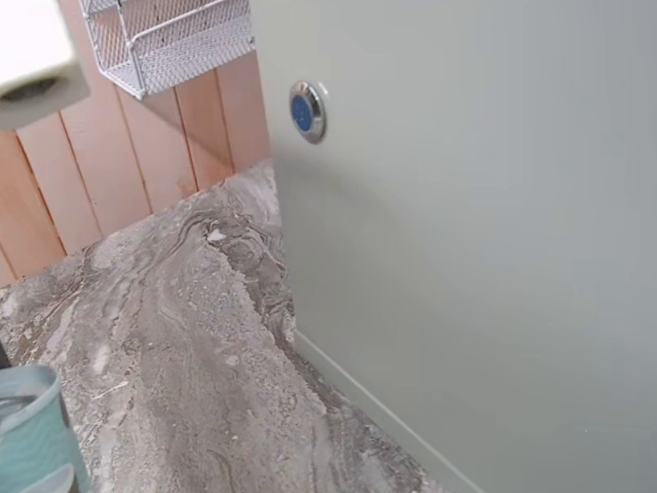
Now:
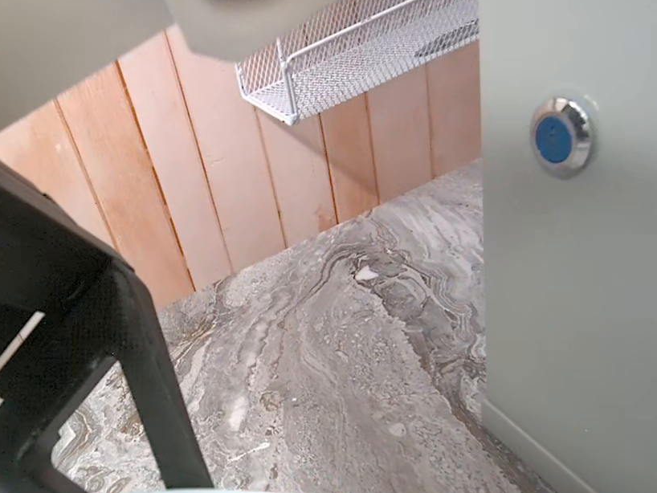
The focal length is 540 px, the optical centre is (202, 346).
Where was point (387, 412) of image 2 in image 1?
[225, 347]
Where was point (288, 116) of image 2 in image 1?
[138, 92]
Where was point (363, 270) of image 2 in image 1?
[214, 233]
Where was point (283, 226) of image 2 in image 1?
[149, 196]
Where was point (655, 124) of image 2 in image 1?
[352, 103]
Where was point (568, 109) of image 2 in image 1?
[307, 91]
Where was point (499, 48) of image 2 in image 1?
[265, 41]
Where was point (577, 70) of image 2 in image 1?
[317, 59]
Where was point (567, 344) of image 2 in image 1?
[333, 273]
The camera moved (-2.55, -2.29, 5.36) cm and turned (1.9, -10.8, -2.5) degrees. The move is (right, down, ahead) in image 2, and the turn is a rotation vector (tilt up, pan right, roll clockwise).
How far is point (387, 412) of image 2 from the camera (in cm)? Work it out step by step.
In image 1: (225, 347)
Lens distortion: small
Without the rotation = (225, 347) rotated by (-1.9, 10.8, 2.5) degrees = (329, 369)
Parallax in x = 329 - 387 = -58 px
Pixels from centre = 329 - 202 = 127 px
Depth = (focal length * move right - pixels from centre * move ahead) / parallax = (540 * (-2.55) - 127 * 5.36) / (-58) = (-1377 - 680.72) / (-58) = -2057.72 / (-58) = 35.5 cm
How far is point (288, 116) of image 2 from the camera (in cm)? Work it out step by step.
In image 1: (138, 92)
Lens distortion: small, but non-square pixels can throw off triangulation
Depth ~ 43.0 cm
